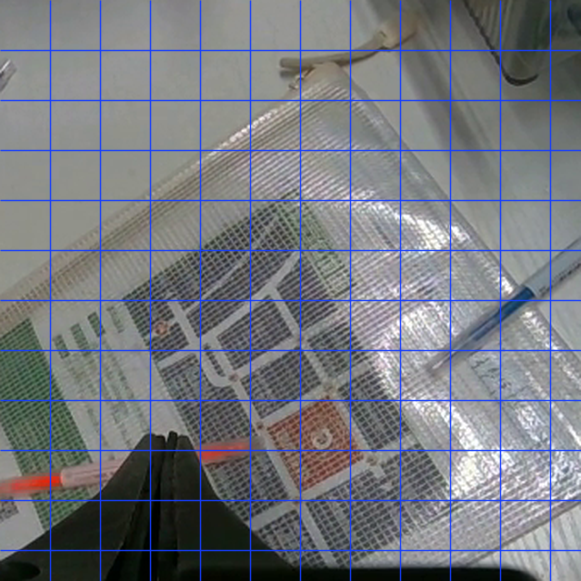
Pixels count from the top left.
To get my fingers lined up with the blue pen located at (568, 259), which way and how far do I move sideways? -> 165 millimetres to the right.
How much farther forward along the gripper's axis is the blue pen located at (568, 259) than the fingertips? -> 136 millimetres.
